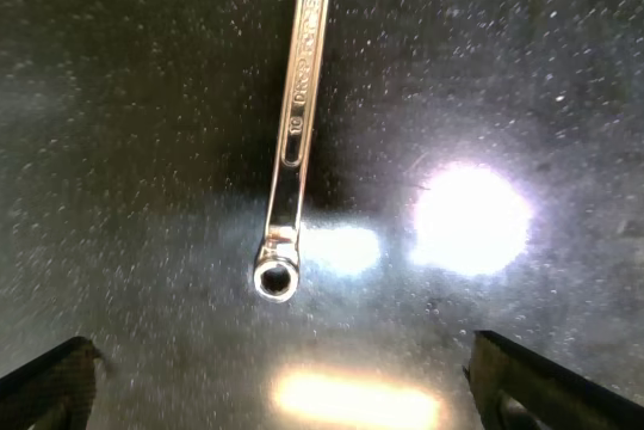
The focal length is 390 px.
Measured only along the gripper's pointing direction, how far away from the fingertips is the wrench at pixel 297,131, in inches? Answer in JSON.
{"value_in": 3.1}

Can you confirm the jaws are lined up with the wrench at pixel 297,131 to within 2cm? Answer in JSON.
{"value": false}

